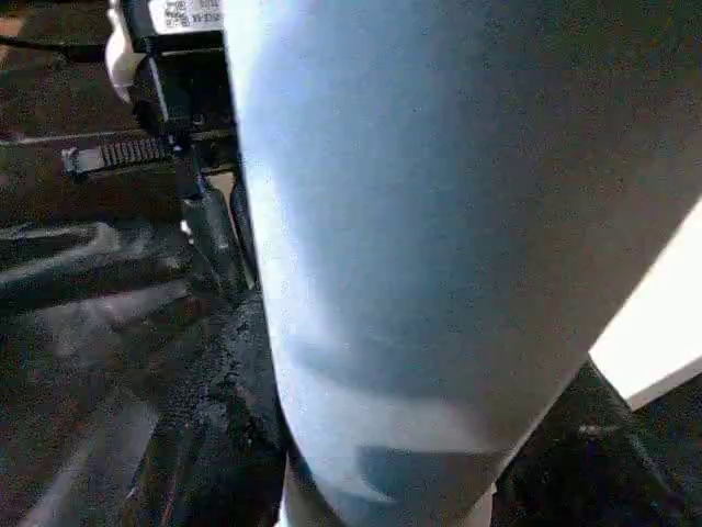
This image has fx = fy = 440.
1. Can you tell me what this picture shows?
A large, smooth, pale grey-blue object that narrows toward the bottom fills the middle of the view, with dark mechanical parts on the left and a bright white shape on the right.
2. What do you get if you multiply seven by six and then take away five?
Thirty-seven
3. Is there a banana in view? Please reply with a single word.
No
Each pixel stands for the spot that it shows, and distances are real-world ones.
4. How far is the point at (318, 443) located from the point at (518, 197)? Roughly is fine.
5 cm
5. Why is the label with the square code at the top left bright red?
The label isn't red; it's white with dark printing.
